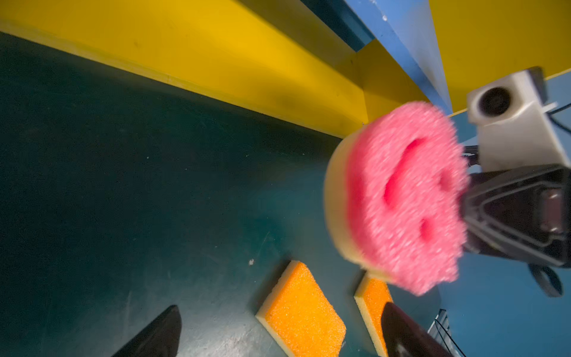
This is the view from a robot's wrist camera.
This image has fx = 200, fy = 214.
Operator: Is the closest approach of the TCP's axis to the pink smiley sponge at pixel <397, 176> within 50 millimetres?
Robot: no
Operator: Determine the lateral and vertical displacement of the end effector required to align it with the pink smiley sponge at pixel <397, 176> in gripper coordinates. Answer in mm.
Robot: 60 millimetres right, 51 millimetres up
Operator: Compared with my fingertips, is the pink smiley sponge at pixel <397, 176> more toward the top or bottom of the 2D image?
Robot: top
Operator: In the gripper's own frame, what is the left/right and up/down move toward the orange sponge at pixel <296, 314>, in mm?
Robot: 18 millimetres right, 109 millimetres down
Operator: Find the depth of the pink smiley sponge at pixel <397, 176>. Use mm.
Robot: 100 millimetres
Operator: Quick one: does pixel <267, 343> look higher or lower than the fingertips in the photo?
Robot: lower
